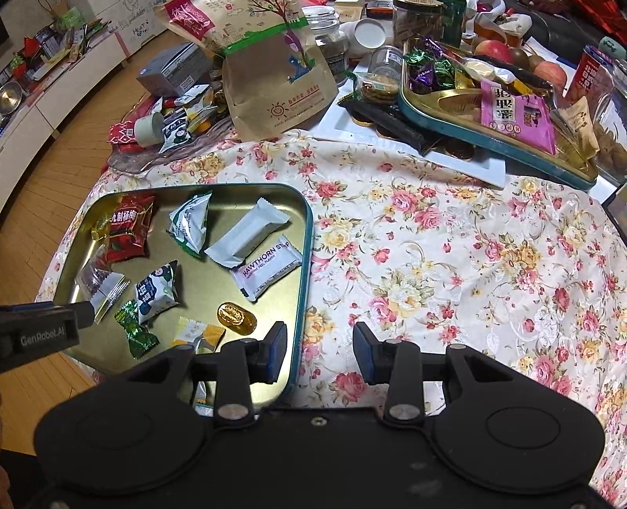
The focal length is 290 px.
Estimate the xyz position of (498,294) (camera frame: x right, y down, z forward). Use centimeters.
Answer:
(17.4, 3.7, 24.8)

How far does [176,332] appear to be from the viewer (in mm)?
255

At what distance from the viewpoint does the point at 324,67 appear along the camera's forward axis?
355 mm

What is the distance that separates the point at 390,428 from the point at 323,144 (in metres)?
0.303

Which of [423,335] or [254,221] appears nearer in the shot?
[423,335]

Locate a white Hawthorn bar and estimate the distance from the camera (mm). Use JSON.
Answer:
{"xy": [270, 264], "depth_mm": 268}

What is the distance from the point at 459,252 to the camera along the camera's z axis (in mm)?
270

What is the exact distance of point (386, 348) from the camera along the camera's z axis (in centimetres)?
9.6

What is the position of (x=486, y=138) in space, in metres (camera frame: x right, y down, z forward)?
(0.188, -0.135, 0.276)

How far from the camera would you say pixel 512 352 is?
220 mm

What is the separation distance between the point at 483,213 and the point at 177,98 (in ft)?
1.507

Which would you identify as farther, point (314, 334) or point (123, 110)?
point (123, 110)

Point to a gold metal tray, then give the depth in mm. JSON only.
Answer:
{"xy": [305, 251], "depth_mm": 252}

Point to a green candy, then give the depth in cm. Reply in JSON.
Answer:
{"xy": [135, 329], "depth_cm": 24.8}

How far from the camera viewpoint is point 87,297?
0.849 ft

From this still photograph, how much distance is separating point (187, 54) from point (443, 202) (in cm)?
42.0

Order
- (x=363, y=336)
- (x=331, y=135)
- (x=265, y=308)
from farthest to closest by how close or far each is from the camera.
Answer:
(x=331, y=135) > (x=265, y=308) > (x=363, y=336)

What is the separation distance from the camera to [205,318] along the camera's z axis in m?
0.264

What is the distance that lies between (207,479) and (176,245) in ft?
1.007

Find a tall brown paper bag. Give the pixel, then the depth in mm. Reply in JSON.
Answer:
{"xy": [274, 74], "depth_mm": 305}

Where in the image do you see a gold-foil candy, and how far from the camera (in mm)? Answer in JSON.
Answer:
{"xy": [235, 318], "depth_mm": 248}

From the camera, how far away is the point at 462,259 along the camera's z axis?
0.266m
